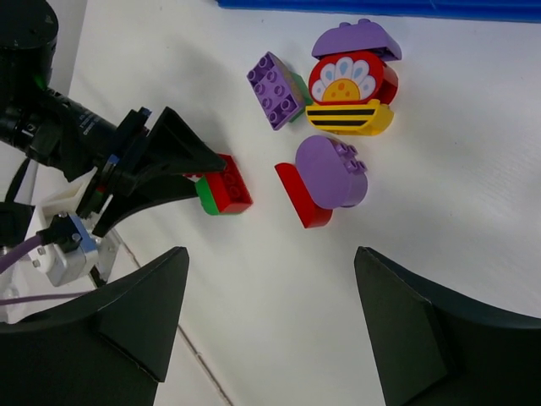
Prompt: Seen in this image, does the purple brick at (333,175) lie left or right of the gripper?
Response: right

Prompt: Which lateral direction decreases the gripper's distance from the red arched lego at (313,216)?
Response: right

